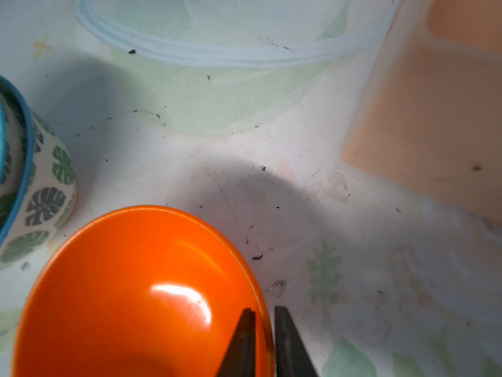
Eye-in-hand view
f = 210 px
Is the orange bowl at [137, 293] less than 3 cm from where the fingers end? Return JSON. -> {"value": false}
